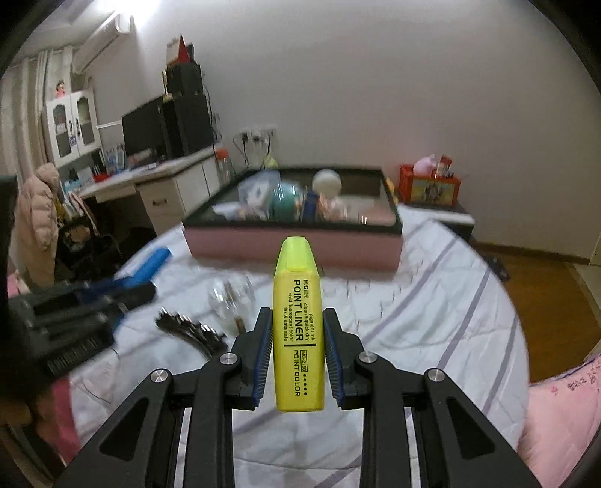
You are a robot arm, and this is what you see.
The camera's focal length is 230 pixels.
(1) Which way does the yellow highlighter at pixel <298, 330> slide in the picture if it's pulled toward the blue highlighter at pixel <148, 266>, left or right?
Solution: left
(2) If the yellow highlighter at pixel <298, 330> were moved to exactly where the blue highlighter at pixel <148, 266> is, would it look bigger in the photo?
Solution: no
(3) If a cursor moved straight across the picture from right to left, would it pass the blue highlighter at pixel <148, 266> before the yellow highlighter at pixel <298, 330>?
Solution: no
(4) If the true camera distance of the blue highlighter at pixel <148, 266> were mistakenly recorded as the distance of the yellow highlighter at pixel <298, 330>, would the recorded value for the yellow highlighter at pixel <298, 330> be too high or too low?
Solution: too high
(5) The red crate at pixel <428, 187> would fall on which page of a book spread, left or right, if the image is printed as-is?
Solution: right
